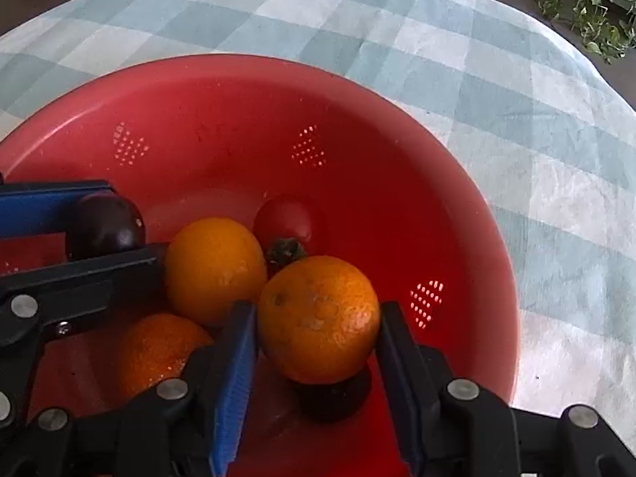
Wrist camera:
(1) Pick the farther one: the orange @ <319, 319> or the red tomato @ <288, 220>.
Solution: I'd go with the red tomato.
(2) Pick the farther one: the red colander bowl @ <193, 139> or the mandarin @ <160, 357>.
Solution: I'd go with the red colander bowl.
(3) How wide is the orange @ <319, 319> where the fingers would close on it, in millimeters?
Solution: About 34 mm.
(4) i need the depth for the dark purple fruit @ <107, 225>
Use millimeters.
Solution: It's about 115 mm away.
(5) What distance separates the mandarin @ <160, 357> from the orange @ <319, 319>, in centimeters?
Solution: About 5.1 cm.
